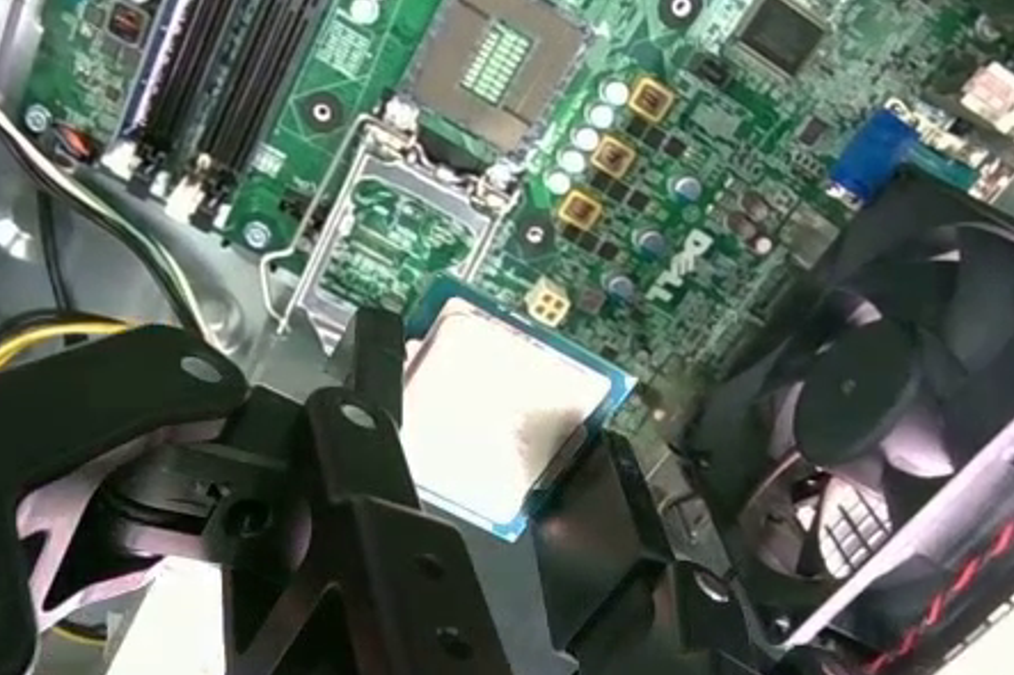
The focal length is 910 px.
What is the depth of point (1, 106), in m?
0.271
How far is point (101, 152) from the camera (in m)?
0.274
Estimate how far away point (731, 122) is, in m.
0.268
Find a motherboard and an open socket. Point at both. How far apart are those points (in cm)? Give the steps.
Motherboard: pixel (731, 106), depth ~ 26.6 cm
Open socket: pixel (500, 35), depth ~ 25.6 cm
Difference in the image plane ~ 7.1 cm
Depth difference = 26.6 - 25.6 = 1.0 cm
Straight-line distance = sqrt(difference in the image plane**2 + depth difference**2) = sqrt(7.1**2 + 1.0**2) = 7.2 cm
